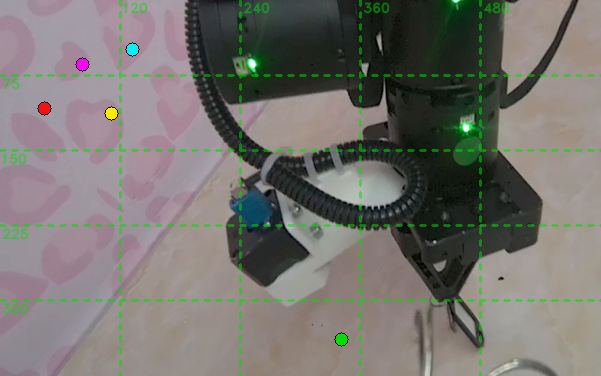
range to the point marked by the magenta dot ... 59.9 cm.
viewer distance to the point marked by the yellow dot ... 62.4 cm.
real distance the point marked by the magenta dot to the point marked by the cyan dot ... 5.5 cm.
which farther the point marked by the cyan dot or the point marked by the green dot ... The point marked by the cyan dot.
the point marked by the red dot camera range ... 58.2 cm.
